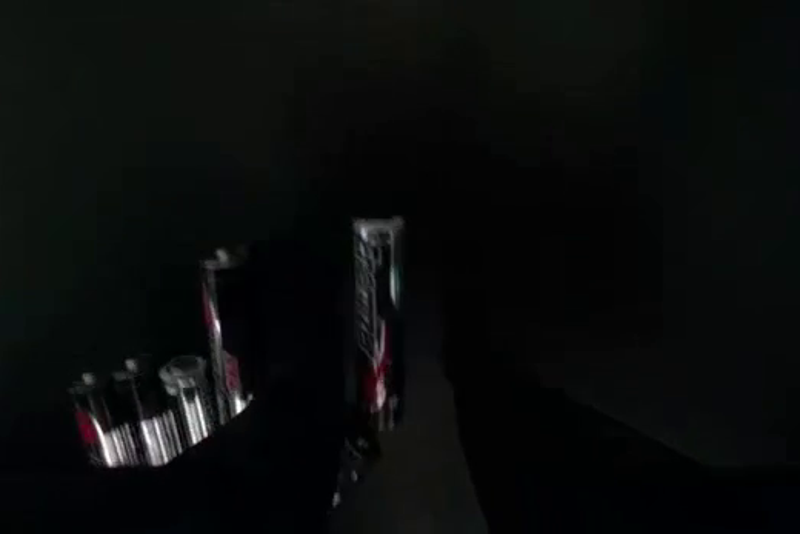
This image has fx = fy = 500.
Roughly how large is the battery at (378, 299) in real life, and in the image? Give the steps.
Physical size ≈ 4.4 cm
Edges: (378, 220), (378, 430)
Size in pixels = 430 - 220 = 210 px
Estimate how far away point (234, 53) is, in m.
0.094
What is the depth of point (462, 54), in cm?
9.3
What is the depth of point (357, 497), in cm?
12.2
